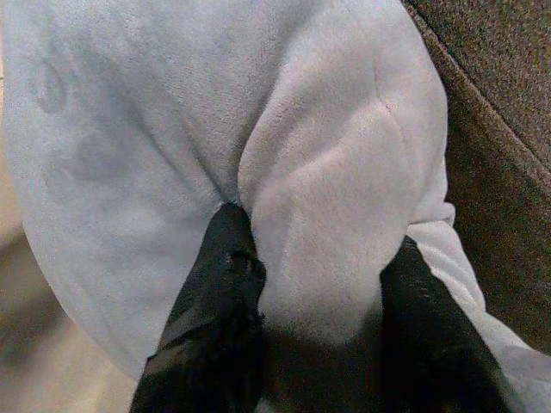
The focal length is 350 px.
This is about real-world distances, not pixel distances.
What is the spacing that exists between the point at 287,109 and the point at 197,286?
0.04 m

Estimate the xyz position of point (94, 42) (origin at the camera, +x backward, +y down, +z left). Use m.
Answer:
(-0.081, -0.038, 0.043)

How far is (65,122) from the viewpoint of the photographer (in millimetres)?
98

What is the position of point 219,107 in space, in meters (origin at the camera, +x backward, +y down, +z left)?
(-0.078, -0.022, 0.013)

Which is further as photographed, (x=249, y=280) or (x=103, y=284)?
(x=103, y=284)

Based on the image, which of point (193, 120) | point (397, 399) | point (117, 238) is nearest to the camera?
point (397, 399)

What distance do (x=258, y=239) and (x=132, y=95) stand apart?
0.05 meters

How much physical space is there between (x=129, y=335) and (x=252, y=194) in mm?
84

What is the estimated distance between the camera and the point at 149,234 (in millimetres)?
105

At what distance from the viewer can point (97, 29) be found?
0.260 ft

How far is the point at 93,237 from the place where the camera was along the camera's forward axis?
11.2 centimetres

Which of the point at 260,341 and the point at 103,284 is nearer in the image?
the point at 260,341

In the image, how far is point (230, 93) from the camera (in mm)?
76

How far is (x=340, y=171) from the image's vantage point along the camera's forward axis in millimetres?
65

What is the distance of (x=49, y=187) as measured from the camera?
11.2 centimetres

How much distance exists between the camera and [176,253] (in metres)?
0.11

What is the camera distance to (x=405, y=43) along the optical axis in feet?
0.25

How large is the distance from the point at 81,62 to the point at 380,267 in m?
0.09

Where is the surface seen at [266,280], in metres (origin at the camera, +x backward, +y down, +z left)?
(-0.068, 0.015, 0.002)

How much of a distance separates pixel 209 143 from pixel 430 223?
0.248 feet

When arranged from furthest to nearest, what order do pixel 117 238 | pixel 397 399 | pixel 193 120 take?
pixel 117 238 → pixel 193 120 → pixel 397 399

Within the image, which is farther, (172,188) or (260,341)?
(172,188)
